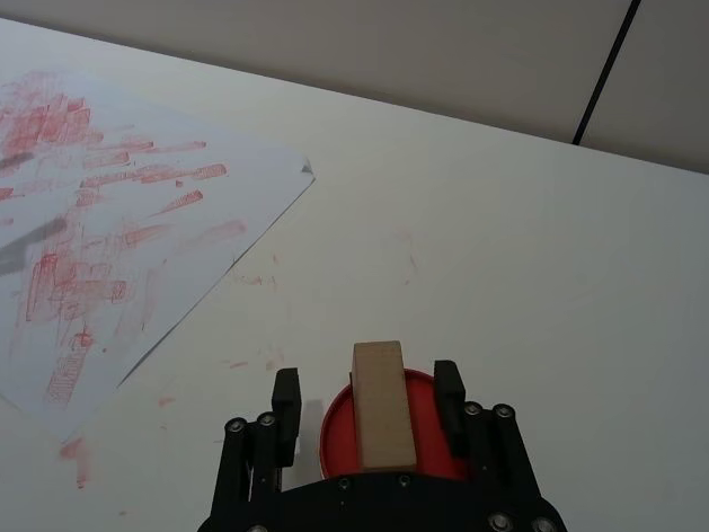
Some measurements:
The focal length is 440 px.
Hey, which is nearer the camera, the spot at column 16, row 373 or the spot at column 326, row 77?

The spot at column 16, row 373

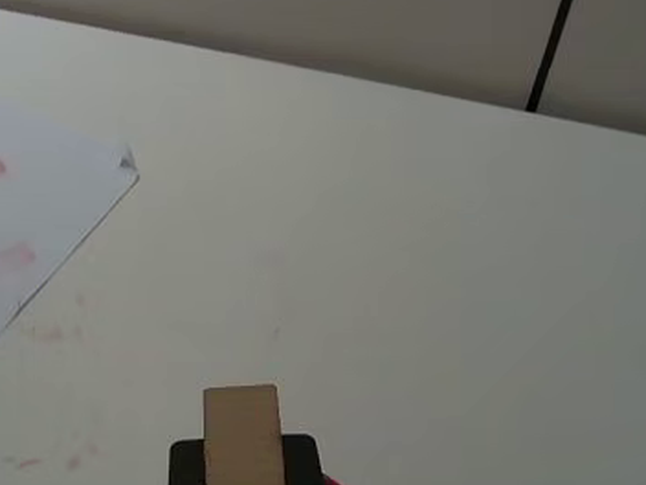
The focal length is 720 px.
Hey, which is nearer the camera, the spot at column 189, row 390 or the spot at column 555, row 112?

The spot at column 189, row 390

